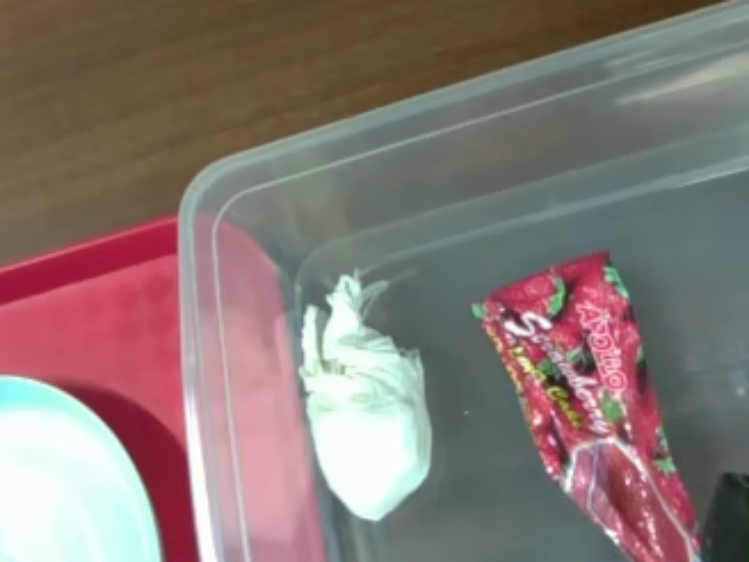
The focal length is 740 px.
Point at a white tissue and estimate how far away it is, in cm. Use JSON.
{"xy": [359, 373], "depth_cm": 27.5}
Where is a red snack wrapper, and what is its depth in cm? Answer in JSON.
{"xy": [556, 318], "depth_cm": 28.2}
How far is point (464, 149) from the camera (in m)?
0.253
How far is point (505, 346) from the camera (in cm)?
28.4
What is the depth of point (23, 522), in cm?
32.1
